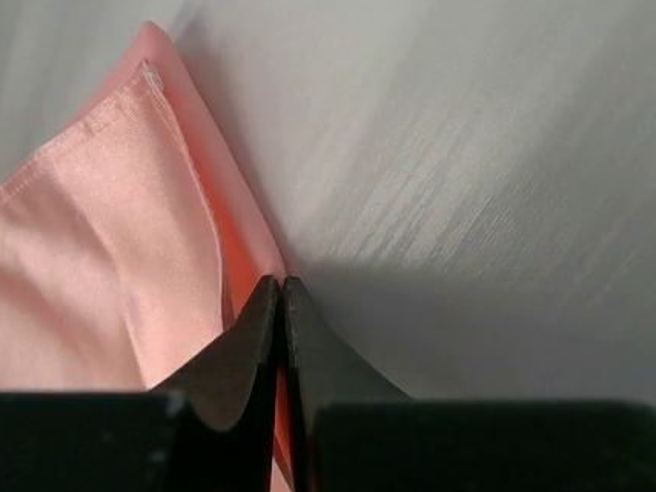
- real distance pixel (606,377) to pixel (40,342): 19 centimetres
- distance from pixel (66,239) to pixel (587,183): 16 centimetres
- straight-line distance pixel (652,172) to pixel (579,414): 8 centimetres
- pixel (587,183) camera range: 11 centimetres
